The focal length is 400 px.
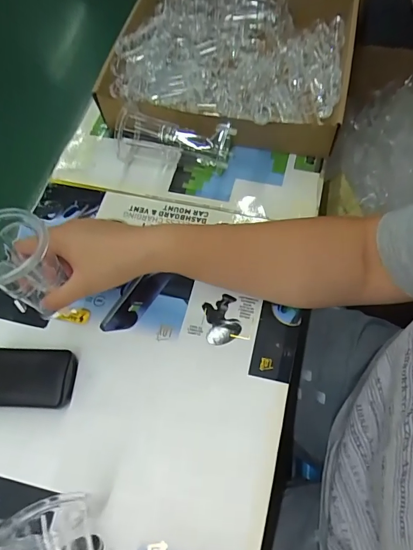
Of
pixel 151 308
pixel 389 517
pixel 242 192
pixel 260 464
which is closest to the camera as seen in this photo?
pixel 389 517

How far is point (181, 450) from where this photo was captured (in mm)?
362

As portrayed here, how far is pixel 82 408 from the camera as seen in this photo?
0.383m

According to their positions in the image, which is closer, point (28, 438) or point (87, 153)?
point (28, 438)

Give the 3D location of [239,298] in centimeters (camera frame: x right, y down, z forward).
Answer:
(3.5, 2.6, 42.2)

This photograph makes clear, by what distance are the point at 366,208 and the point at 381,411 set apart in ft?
1.471

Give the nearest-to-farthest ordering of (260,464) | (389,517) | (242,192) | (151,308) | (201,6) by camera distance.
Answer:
(389,517) → (260,464) → (151,308) → (242,192) → (201,6)

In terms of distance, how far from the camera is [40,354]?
0.397 meters

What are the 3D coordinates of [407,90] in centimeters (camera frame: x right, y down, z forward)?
(34.4, -31.5, 67.2)

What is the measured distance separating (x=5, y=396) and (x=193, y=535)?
21.2cm

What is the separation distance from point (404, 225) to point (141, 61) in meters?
0.390

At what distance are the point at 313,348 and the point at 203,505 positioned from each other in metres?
0.256

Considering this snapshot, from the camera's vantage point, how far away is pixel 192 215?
476 mm

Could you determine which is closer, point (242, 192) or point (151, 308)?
point (151, 308)

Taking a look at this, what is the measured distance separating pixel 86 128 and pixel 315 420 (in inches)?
19.81

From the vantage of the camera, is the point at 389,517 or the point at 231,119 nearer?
the point at 389,517

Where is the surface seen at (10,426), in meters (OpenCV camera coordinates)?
(-0.183, 0.143, 0.377)

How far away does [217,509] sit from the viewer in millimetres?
338

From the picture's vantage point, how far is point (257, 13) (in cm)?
56.9

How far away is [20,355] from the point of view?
0.398 m

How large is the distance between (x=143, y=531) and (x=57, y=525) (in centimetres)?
7.2

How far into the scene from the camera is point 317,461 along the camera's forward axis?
551 mm

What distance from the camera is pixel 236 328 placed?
40.8 centimetres
